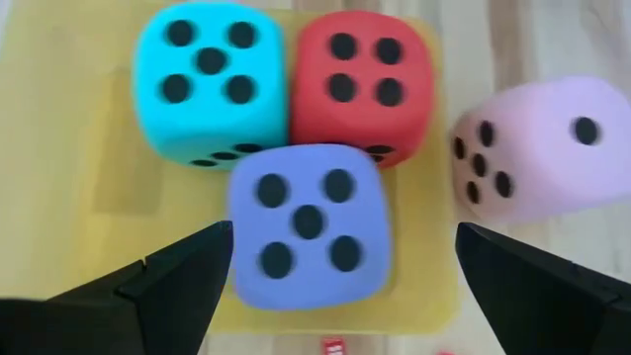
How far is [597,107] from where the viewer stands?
0.181m

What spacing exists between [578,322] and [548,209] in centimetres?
13.8

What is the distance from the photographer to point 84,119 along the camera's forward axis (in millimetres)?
238

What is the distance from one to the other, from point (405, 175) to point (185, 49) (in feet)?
0.563

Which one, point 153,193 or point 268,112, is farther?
point 153,193

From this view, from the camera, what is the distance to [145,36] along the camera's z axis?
0.171m

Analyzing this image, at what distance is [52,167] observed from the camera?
230 mm

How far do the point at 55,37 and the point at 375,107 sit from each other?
10.13 inches

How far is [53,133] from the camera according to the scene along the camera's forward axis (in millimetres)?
235

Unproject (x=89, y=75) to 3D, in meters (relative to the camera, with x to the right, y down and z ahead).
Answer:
(-0.173, -0.078, 0.245)

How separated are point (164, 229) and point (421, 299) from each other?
0.622ft

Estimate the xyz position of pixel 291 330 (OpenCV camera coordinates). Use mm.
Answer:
(-16, 104, 219)

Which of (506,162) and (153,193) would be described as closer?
(506,162)

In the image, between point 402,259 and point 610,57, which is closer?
point 402,259

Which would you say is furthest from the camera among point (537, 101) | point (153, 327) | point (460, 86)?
point (460, 86)

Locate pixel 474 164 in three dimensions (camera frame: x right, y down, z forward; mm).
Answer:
(105, -9, 212)

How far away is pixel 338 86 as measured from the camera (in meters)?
0.170

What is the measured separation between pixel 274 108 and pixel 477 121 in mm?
128

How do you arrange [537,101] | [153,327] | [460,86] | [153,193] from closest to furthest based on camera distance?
1. [153,327]
2. [537,101]
3. [153,193]
4. [460,86]

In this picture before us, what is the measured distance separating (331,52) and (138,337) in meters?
0.155

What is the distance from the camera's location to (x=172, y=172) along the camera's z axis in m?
0.235

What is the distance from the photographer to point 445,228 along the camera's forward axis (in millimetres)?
242

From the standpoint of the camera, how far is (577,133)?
0.177 m
